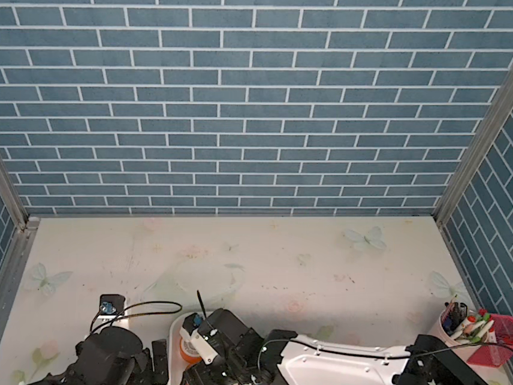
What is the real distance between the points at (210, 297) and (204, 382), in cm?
31.1
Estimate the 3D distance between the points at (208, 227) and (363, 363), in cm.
74.7
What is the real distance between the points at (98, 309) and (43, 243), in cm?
65.5
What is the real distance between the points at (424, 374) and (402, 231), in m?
0.78
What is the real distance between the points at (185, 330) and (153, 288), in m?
0.28
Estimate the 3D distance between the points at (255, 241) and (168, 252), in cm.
23.1
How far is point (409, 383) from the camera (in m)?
0.48
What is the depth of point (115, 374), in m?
0.54
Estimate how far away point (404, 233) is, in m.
1.22
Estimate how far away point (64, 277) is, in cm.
110.2
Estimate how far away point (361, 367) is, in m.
0.54
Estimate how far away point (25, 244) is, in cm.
119.9
